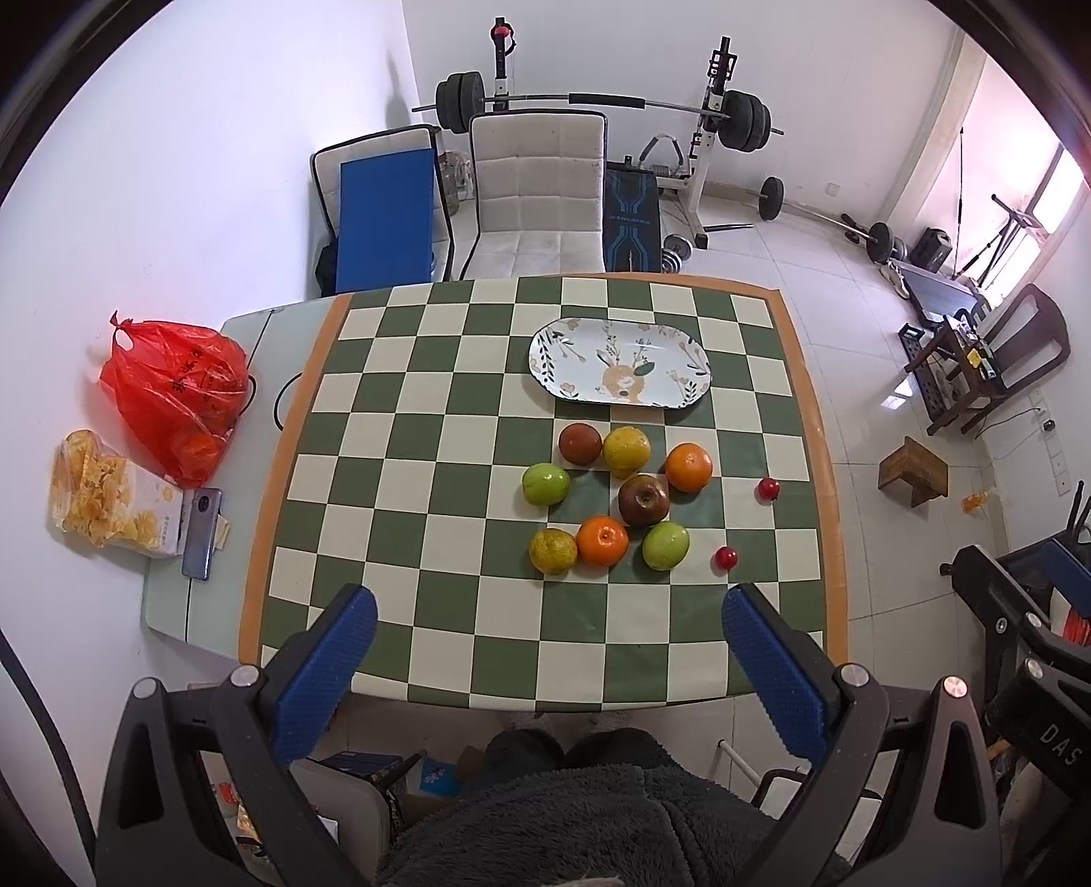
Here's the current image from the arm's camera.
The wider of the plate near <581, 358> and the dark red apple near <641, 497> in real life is the plate.
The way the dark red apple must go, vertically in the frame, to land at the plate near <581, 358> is up.
